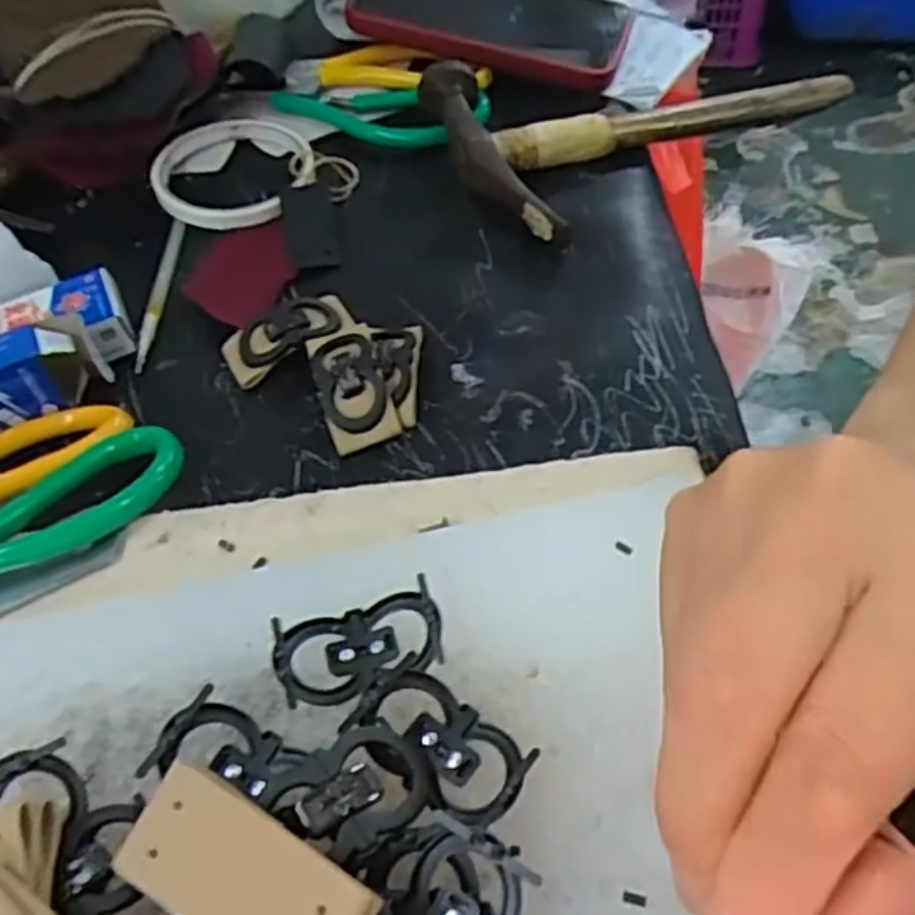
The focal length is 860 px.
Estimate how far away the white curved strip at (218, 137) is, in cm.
46.6
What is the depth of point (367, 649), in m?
0.243
